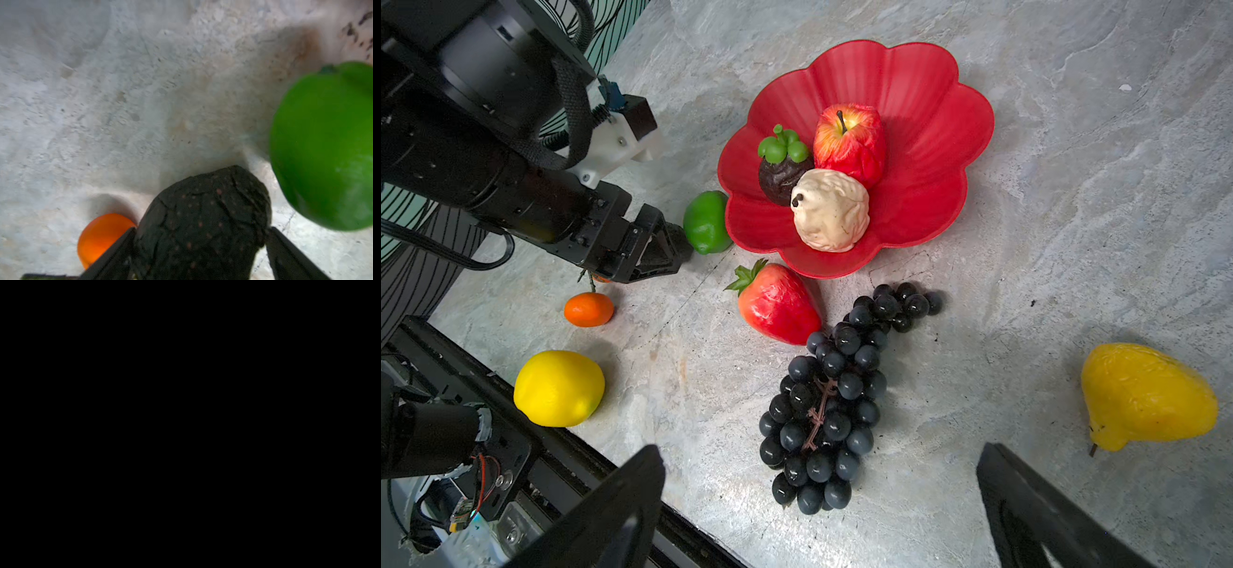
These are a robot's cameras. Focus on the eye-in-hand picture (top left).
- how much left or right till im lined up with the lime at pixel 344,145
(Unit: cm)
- 4.5 cm right, roughly.
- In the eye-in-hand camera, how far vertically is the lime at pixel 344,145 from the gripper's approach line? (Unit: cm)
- 6.5 cm up.
